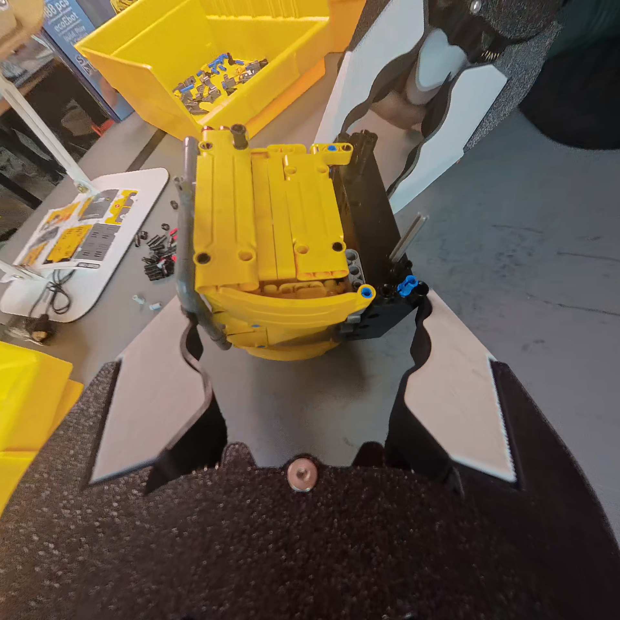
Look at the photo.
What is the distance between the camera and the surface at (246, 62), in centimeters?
Around 42.3 cm.
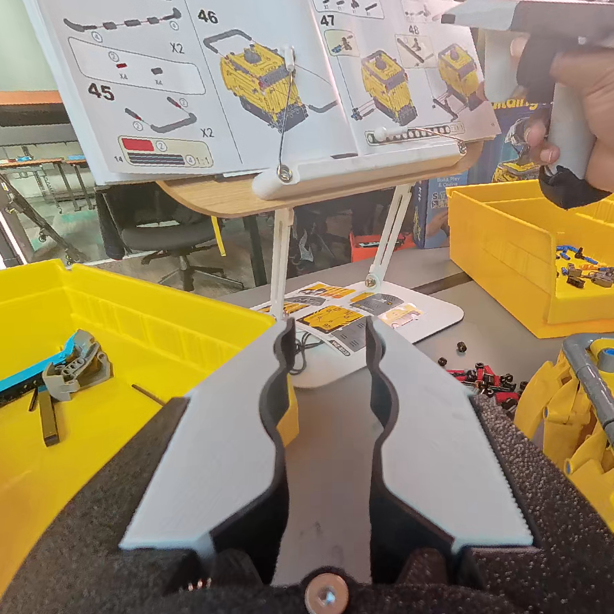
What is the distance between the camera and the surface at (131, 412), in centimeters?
Around 30.5 cm.
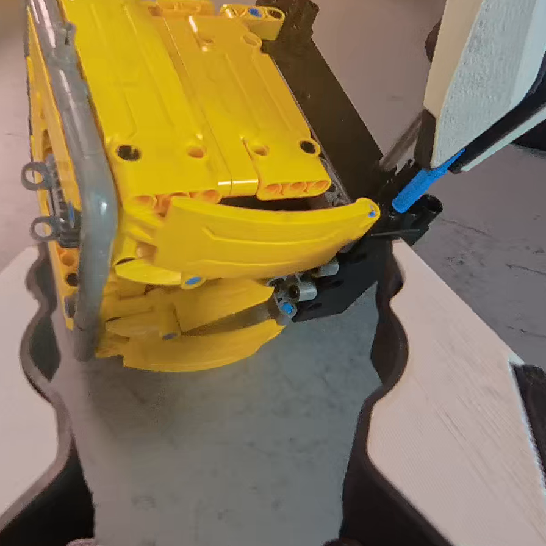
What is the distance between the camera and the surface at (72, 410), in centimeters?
Around 16.3 cm.
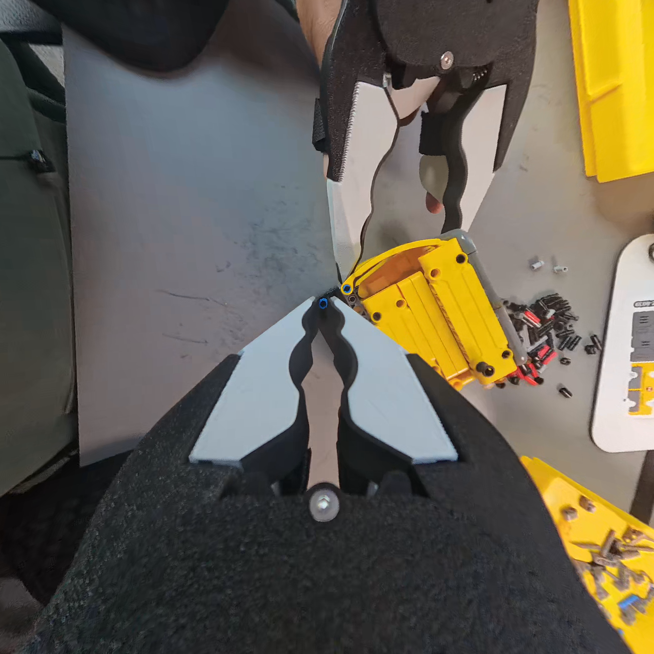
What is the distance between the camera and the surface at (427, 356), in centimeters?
Around 17.2 cm.
